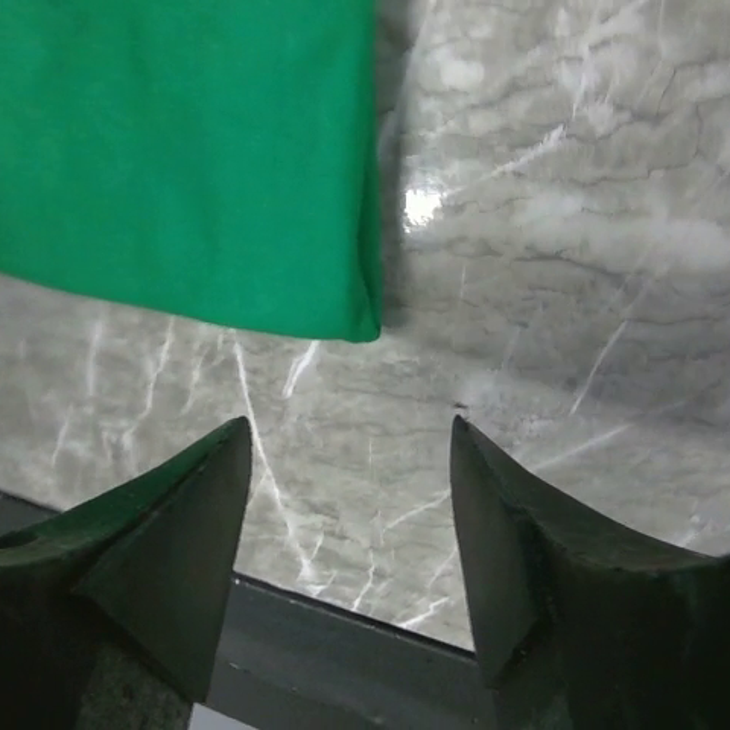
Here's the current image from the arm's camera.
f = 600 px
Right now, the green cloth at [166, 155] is 9.2 centimetres from the gripper tips.
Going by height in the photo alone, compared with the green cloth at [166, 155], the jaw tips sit lower.
